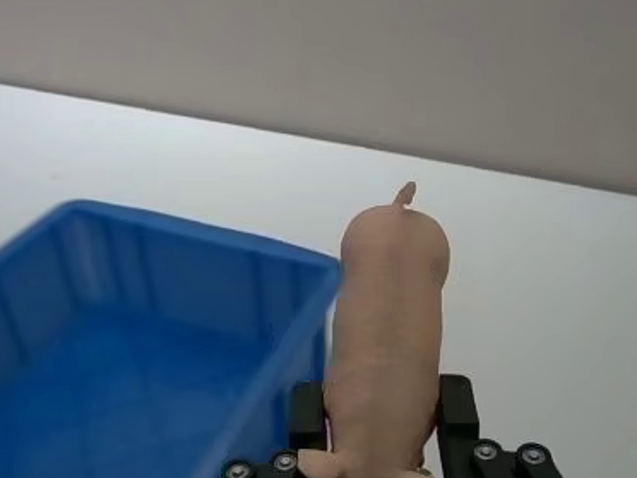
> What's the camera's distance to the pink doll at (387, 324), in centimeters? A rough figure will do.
16 cm.
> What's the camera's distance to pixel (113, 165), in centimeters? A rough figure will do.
59 cm.
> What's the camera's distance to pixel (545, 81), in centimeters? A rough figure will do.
52 cm.
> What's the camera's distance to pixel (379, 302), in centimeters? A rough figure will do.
16 cm.
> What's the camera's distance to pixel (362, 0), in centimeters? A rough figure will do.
54 cm.
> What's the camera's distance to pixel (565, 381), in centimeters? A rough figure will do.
38 cm.
